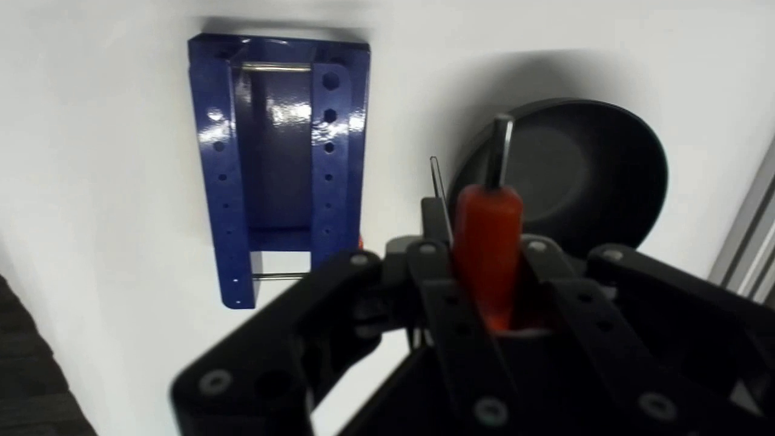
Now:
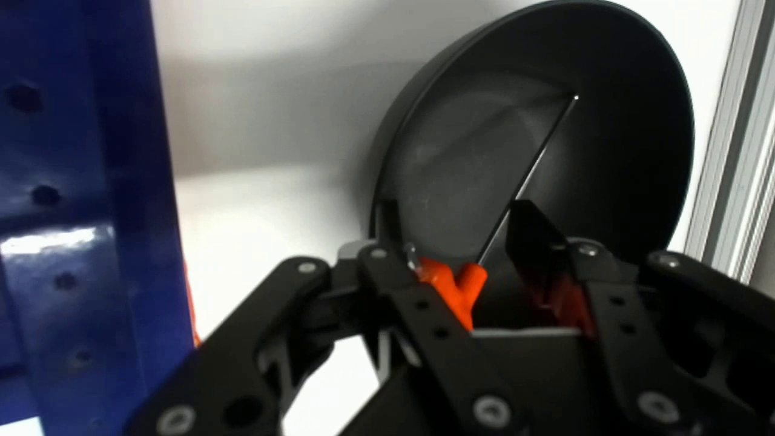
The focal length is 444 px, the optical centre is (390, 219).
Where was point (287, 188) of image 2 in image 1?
[422, 186]
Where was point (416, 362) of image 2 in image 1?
on the gripper
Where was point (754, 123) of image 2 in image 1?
out of view
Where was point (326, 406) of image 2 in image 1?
hidden
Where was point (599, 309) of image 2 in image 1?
on the gripper
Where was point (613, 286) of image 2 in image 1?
on the gripper
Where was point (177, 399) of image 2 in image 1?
on the gripper
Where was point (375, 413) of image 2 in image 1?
on the gripper
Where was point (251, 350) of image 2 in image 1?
on the gripper
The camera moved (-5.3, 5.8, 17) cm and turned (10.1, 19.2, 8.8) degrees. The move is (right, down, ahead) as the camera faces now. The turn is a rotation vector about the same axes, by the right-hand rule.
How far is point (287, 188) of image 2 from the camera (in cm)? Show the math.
Same point in image 1: (422, 186)
Lens distortion: small
With the camera's turn undone = (422, 186) rotated by (-10.1, -19.2, -8.8) degrees = (271, 272)
Disparity in y = 272 - 188 = 84 px
Pixels from centre = 272 - 219 = 53 px
Depth = (focal length * move down - pixels from centre * move ahead) / disparity = (444 * 5.8 - 53 * 17) / 84 = (2575.2 - 901) / 84 = 1674.2 / 84 = 19.9 cm
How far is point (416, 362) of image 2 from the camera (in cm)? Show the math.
Same point in image 1: it moves with the camera, so can't triangulate
Estimated depth ~ 8.3 cm
